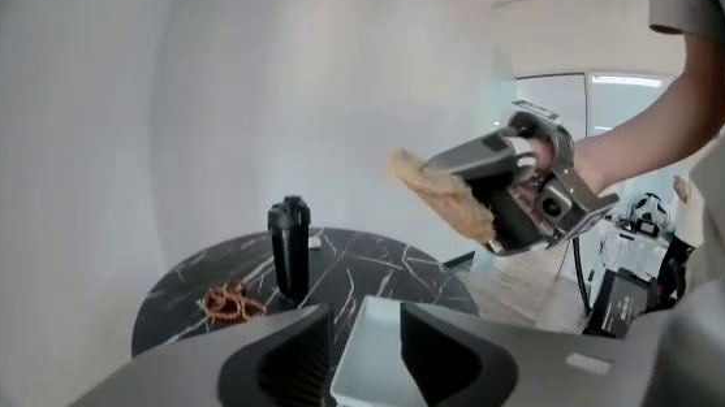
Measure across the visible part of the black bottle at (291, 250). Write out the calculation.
Physical size ≈ 7.5 cm
Edges: (272, 250), (309, 250)
Apparent size = 309 - 272 = 37 px
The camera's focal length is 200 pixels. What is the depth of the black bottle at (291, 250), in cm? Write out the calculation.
Distance = focal length × physical size / apparent size = 200 × 7.5 / 37 = 40.5 cm
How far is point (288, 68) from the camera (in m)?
0.807
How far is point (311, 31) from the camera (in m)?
0.804
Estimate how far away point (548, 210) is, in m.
0.138
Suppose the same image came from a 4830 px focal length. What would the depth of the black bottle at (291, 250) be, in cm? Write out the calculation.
Distance = focal length × physical size / apparent size = 4830 × 7.5 / 37 = 979.1 cm
